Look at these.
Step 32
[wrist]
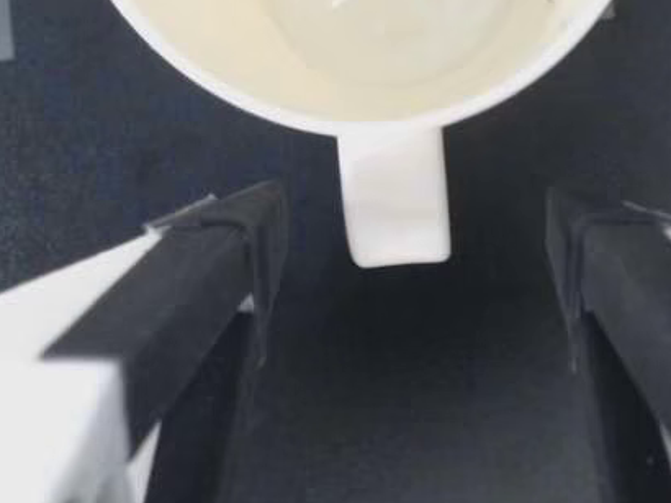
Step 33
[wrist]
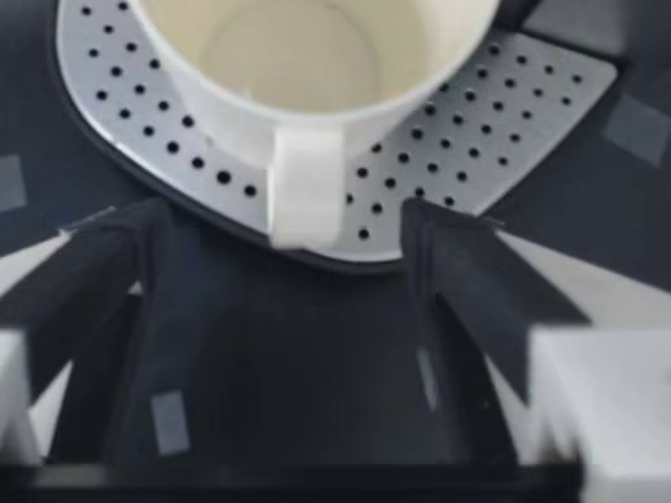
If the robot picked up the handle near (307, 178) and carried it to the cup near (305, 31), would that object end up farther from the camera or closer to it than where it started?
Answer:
farther
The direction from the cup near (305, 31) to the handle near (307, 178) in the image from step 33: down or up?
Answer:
down
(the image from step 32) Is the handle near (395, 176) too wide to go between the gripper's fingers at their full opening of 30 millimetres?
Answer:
no
